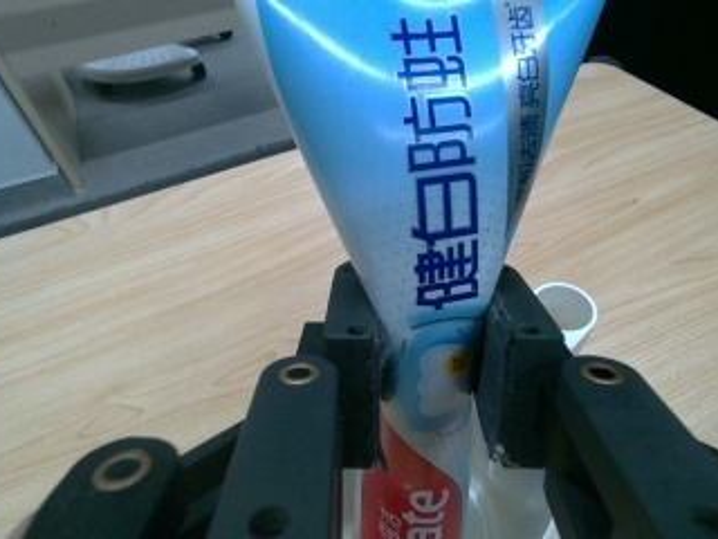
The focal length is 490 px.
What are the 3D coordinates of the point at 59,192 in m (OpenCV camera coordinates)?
(-0.851, -0.220, 1.401)

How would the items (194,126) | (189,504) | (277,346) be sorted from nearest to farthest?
(189,504)
(277,346)
(194,126)

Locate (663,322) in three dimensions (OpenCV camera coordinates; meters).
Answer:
(0.174, 0.030, 0.271)

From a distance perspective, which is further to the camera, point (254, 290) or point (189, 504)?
point (254, 290)

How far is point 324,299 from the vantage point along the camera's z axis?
0.301 metres

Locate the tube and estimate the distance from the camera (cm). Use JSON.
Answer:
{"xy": [436, 169], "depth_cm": 7.1}

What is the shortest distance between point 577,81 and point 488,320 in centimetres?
46.5

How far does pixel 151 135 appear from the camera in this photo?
5.392ft

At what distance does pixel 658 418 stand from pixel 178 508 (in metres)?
0.061

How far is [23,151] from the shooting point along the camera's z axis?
4.305ft

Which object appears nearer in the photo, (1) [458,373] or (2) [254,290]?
(1) [458,373]

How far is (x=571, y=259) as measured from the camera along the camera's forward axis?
0.309 m

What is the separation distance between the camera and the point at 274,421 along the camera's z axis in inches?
2.41

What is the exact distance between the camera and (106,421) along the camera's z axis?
0.840 feet

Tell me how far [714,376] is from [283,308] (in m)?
0.239

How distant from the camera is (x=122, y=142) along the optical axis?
162.6 centimetres

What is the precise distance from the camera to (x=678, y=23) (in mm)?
1242

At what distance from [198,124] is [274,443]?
178.2cm
